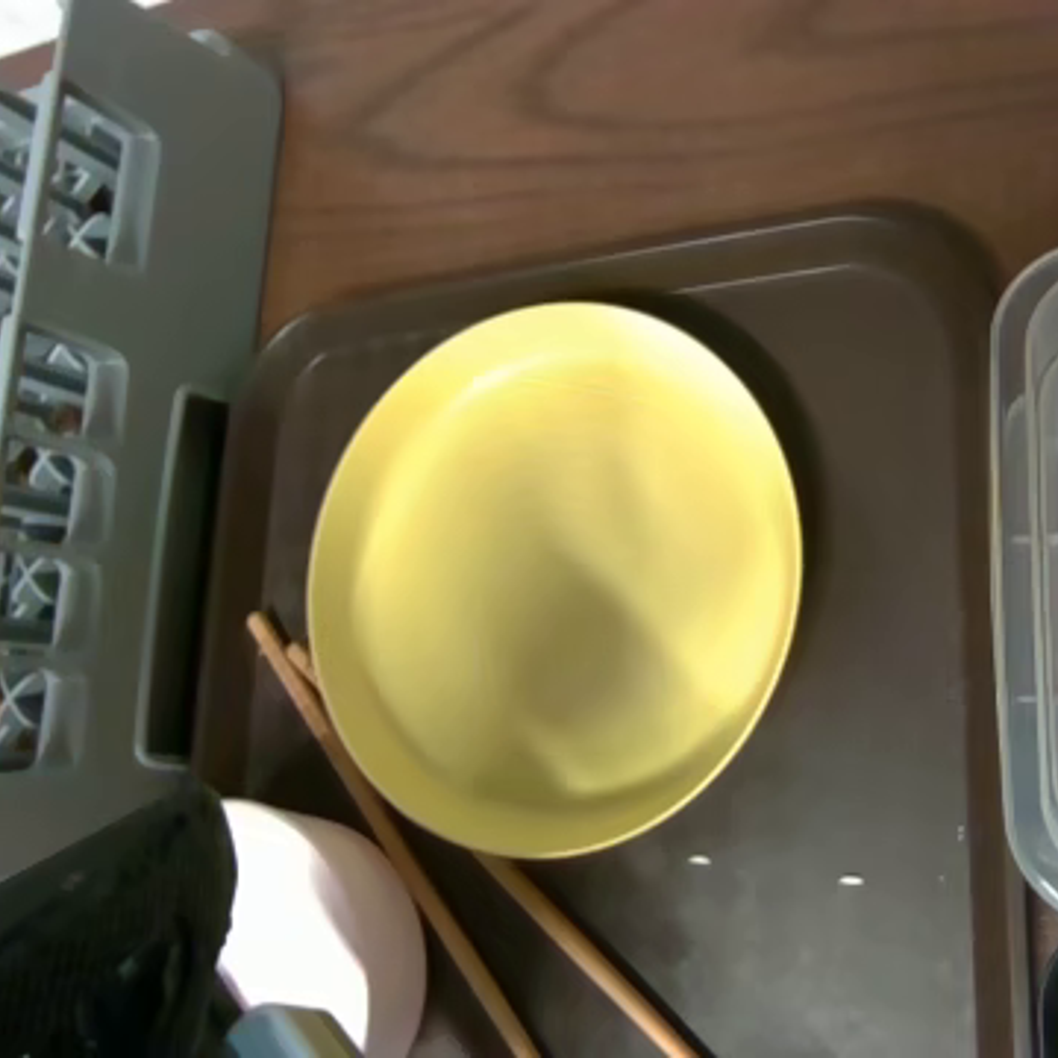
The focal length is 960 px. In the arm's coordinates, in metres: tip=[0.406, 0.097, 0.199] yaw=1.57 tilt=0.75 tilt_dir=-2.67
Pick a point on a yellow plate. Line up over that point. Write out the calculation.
Yellow plate: pixel (553, 562)
Going straight down, the gripper lands at: (927, 786)
Gap right in the picture ≈ -0.123 m
Gap up in the picture ≈ 0.074 m
Picture right, in the arm's axes = (cos(yaw), sin(yaw)) = (cos(1.57), sin(1.57)) = (0.001, 1.000)
Picture up, in the arm's axes = (-sin(yaw), cos(yaw)) = (-1.000, 0.001)
Move = gap right × picture right + gap up × picture up = -0.123 × (0.001, 1.000) + 0.074 × (-1.000, 0.001) = (-0.074, -0.123) m
New position = tip + move = (0.406, 0.097) + (-0.074, -0.123) = (0.332, -0.026) m
Length of the move = √((-0.074)² + (-0.123)²) = 0.144 m
Lined up before moving (within 0.02 m)? 0.144 ≥ 0.02, so no
